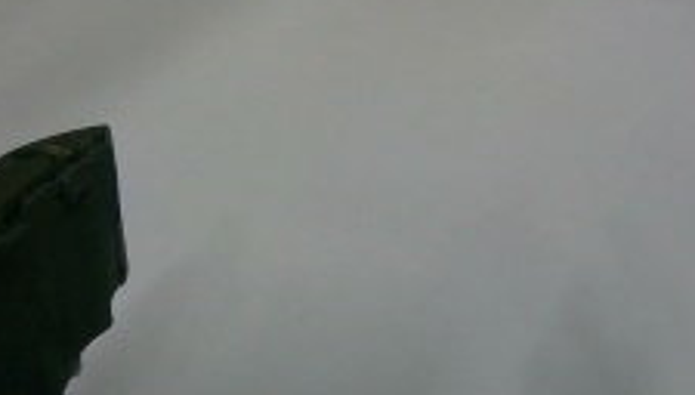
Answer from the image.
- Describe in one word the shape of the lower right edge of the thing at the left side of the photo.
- Jagged
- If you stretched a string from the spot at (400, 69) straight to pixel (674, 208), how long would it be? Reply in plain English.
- My estimate is 9.3 cm.
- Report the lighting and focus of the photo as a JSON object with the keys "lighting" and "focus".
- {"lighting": "dim", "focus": "blurry"}
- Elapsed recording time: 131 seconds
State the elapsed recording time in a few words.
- 131 seconds
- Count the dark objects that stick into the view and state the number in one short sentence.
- There is one dark object in view.
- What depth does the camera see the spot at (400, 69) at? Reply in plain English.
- 21.5 cm.
